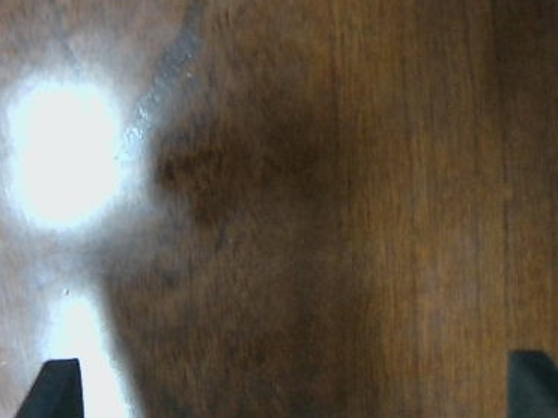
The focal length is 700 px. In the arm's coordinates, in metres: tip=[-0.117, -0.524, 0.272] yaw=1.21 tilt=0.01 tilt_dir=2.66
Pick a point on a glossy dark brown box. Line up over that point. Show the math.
Glossy dark brown box: at (203, 68)
Where the gripper would land: (275, 277)
Offset right in the picture ~ -0.020 m
Offset up in the picture ~ 0.068 m
Picture right, in the arm's axes = (cos(yaw), sin(yaw)) = (cos(1.21), sin(1.21)) = (0.353, 0.936)
Picture up, in the arm's axes = (-sin(yaw), cos(yaw)) = (-0.936, 0.353)
Move = offset right * picture right + offset up * picture up = -0.020 * (0.353, 0.936) + 0.068 * (-0.936, 0.353) = (-0.071, 0.005) m
Target = tip + move = (-0.117, -0.524) + (-0.071, 0.005) = (-0.188, -0.519) m
Distance to move = sqrt((-0.071)**2 + 0.005**2) = 0.071 m
Already lined up (within 0.02 m)? 0.071 >= 0.02, so no
